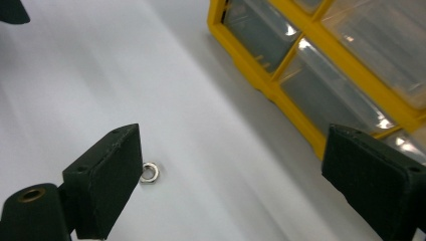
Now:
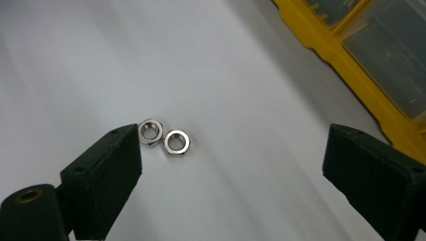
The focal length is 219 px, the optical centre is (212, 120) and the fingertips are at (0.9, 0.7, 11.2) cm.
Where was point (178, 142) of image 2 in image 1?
[149, 172]
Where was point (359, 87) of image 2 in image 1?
[295, 120]
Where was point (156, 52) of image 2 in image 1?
[131, 98]
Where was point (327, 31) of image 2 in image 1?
[268, 77]
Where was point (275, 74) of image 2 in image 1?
[230, 112]
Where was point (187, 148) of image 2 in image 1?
[157, 176]
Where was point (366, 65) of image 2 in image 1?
[298, 103]
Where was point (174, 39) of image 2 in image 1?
[146, 87]
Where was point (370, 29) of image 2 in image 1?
[299, 75]
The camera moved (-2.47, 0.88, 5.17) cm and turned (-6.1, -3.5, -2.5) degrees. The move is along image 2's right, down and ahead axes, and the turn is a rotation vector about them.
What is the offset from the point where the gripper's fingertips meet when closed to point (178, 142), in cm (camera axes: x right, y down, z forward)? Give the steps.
In image 1: (149, 172)
Lens distortion: small, but there's too little parallax to triangulate reliably
Depth by eye ≈ 19.1 cm
Right of the camera = (x - centre x) · depth / focal length = (178 - 212) · 19.1 / 219 = -3.0 cm
Down from the camera = (y - centre y) · depth / focal length = (142 - 120) · 19.1 / 219 = 1.9 cm
Offset = (right, down, depth) - fingertips = (-3.0, 1.9, 19.1) - (0.9, 0.7, 11.2) = (-3.9, 1.2, 7.9) cm
Is that point where the fingertips would close? no
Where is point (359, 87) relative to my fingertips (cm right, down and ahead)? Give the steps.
In image 1: (295, 120)
Lens distortion: small
Corrected for the turn = (295, 120) rotated by (6.1, 3.5, 2.5) degrees = (312, 100)
Parallax in x = 312 - 359 = -47 px
Pixels from centre = 312 - 212 = 100 px
Depth = (focal length · move right - pixels from centre · move ahead) / parallax = (219 · (-2.47) - 100 · 5.17) / (-47) = (-540.93 - 517) / (-47) = -1057.93 / (-47) = 22.5 cm
Right of the camera = (x - centre x) · depth / focal length = (359 - 212) · 22.5 / 219 = 15.1 cm
Down from the camera = (y - centre y) · depth / focal length = (87 - 120) · 22.5 / 219 = -3.4 cm
Offset = (right, down, depth) - fingertips = (15.1, -3.4, 22.5) - (0.9, 0.7, 11.2) = (14.2, -4.1, 11.3) cm
Is that point where the fingertips would close? no
